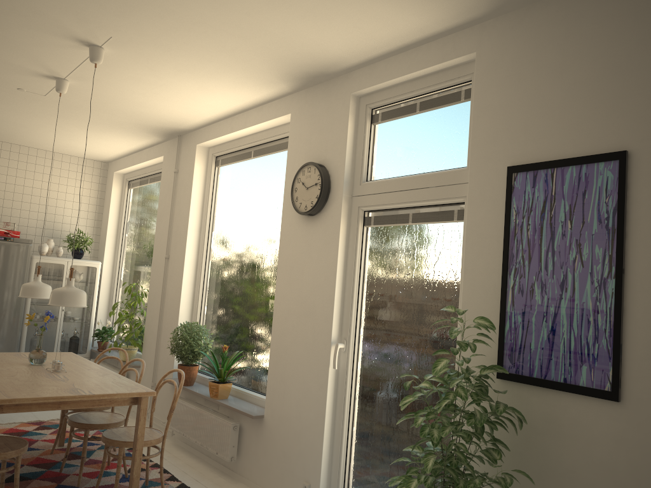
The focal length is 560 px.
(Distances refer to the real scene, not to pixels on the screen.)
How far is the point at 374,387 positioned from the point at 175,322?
2.57 m

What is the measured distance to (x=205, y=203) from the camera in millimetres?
5441

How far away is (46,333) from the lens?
21.3ft

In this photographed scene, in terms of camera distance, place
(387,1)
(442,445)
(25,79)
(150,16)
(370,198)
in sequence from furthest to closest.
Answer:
(25,79), (370,198), (150,16), (387,1), (442,445)

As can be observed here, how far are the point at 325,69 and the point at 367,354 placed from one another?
1867 millimetres

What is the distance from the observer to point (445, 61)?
10.2 ft

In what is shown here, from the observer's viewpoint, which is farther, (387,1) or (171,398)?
(171,398)

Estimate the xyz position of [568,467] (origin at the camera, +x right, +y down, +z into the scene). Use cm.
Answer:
(100, 94, 232)

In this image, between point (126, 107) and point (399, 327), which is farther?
point (126, 107)

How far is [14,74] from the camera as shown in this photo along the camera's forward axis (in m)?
4.30

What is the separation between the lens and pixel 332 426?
355cm

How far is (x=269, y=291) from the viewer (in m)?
4.48

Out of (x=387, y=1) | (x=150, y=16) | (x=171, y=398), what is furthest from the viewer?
(x=171, y=398)

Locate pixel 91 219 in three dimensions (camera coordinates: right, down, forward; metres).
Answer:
(-3.02, -0.26, 7.29)

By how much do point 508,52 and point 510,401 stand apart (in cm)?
168

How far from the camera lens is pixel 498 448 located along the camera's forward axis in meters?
2.32

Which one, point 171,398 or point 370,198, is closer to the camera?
point 370,198

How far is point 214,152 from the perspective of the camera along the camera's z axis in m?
5.43

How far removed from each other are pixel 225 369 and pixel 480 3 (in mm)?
3261

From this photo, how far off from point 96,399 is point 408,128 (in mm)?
2408

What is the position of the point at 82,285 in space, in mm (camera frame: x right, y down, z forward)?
(-2914, 549, 6757)

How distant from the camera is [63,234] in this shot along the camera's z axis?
7058 mm

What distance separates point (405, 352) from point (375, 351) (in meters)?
0.24
